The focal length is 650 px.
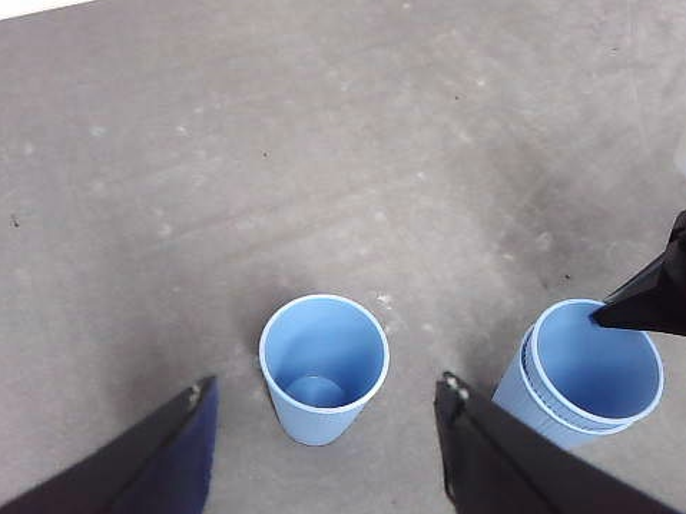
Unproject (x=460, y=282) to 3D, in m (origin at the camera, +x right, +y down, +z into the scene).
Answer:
(0.105, 0.023, 0.586)

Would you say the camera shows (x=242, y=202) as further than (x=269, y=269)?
Yes

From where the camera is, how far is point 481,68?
0.753m

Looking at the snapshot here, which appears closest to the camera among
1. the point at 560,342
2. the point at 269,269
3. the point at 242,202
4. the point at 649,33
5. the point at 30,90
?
the point at 560,342

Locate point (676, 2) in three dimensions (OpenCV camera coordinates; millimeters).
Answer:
(431, -330, 858)

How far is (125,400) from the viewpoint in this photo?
0.496 meters

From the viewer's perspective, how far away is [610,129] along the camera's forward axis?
0.713 meters

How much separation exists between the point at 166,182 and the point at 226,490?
0.974 feet

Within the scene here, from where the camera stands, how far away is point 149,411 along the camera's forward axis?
19.42 inches

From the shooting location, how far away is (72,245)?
1.870 feet

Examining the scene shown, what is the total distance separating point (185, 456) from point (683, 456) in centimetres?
51.5

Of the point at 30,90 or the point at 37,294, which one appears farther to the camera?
the point at 30,90

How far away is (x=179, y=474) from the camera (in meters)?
0.106

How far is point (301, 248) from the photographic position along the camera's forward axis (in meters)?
0.592

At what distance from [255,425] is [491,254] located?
0.269 meters

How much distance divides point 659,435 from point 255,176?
417 mm

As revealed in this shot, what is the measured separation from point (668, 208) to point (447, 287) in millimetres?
252

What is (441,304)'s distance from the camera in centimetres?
57.2

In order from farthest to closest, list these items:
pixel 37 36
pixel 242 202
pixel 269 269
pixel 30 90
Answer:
1. pixel 37 36
2. pixel 30 90
3. pixel 242 202
4. pixel 269 269

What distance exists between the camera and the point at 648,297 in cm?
39.6

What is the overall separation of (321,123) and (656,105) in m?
0.379

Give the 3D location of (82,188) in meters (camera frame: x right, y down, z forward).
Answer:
(-0.244, -0.064, 0.606)

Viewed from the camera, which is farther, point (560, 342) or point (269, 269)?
point (269, 269)
